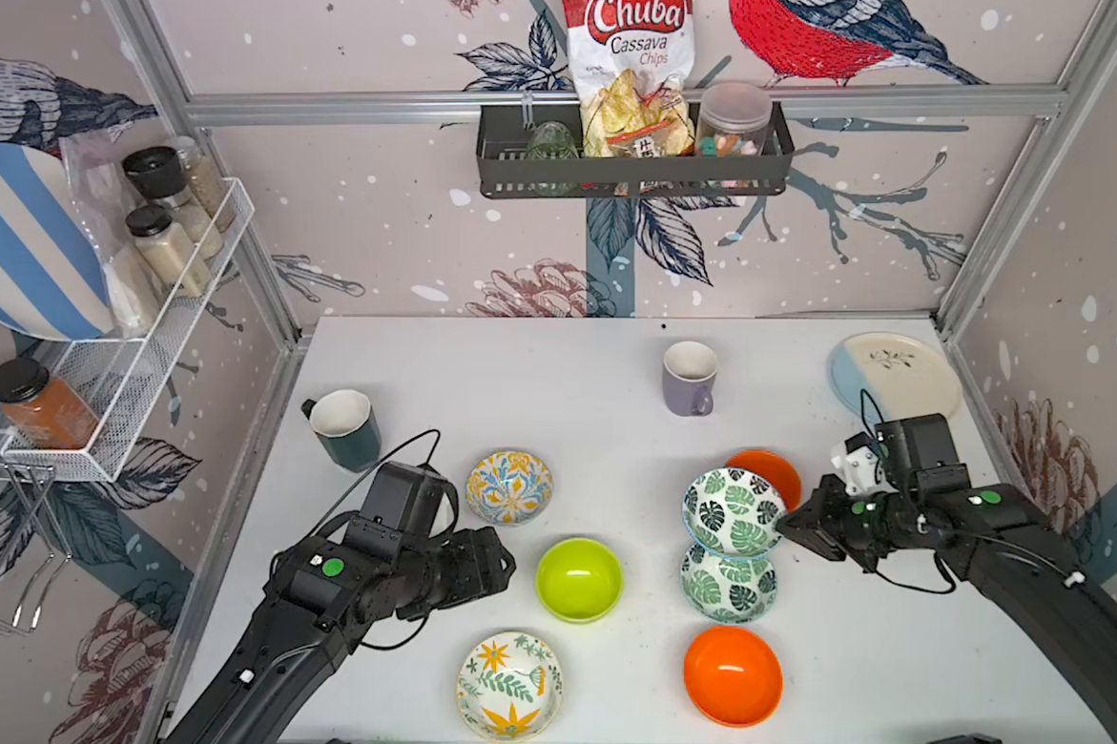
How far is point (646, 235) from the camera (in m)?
1.174
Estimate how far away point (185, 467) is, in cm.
98.0
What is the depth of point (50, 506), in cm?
74.8
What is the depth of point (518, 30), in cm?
90.4
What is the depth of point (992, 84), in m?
0.956
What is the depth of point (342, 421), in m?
1.024
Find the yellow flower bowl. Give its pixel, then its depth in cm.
(510, 687), 82.9 cm
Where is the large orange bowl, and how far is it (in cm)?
(733, 674), 82.5 cm
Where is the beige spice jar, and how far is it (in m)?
(165, 242), 0.769 m
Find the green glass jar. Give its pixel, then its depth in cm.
(551, 142), 95.0 cm
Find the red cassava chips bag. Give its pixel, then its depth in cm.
(630, 14), 80.5 cm
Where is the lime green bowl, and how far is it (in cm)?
(579, 582), 90.0 cm
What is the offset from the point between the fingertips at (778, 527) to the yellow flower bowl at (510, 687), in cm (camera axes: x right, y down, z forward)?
-31.6, 19.4, 1.6
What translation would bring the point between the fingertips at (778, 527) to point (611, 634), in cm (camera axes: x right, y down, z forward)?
-19.3, 15.0, 6.8
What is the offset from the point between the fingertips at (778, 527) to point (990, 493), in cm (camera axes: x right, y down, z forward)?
11.8, -7.6, -22.2
